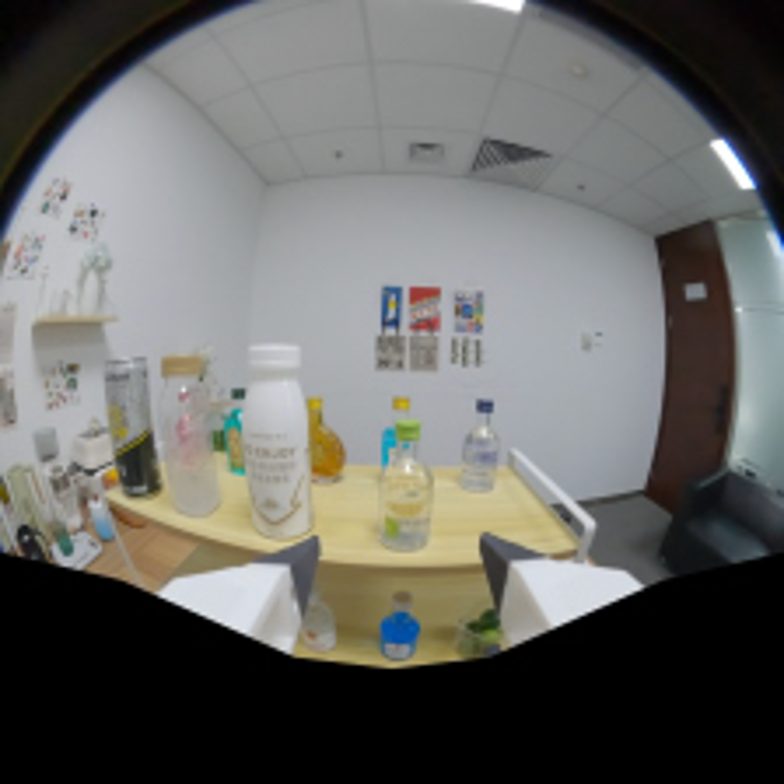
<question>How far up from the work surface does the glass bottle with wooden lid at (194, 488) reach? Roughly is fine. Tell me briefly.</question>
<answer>The glass bottle with wooden lid at (194, 488) stands 14cm high.</answer>
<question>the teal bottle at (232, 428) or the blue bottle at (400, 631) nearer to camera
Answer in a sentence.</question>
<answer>Of the teal bottle at (232, 428) and the blue bottle at (400, 631), the one in front from the camera's view is the blue bottle.</answer>
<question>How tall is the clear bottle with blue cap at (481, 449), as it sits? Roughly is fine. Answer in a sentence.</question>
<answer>In this pose, the height of the clear bottle with blue cap at (481, 449) is 10cm.</answer>
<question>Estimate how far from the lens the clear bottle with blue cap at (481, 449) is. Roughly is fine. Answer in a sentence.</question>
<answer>The depth of the clear bottle with blue cap at (481, 449) is 30cm.</answer>
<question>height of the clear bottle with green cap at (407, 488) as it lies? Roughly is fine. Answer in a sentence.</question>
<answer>In this pose, the height of the clear bottle with green cap at (407, 488) is 9cm.</answer>
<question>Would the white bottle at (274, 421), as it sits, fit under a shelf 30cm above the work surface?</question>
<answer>yes</answer>
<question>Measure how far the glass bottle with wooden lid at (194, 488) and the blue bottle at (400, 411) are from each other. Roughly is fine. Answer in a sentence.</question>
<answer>The blue bottle at (400, 411) lies at a distance from the glass bottle with wooden lid at (194, 488) of about 21cm.</answer>
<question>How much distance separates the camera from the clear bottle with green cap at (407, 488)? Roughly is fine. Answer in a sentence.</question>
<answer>The range from the camera to the clear bottle with green cap at (407, 488) is 20cm.</answer>
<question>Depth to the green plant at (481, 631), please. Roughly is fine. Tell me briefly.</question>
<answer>The green plant at (481, 631) is at a depth of 24cm.</answer>
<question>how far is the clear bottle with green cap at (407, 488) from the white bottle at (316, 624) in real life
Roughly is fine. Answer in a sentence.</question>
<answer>The actual distance between the white bottle at (316, 624) and the clear bottle with green cap at (407, 488) is close to 18cm.</answer>
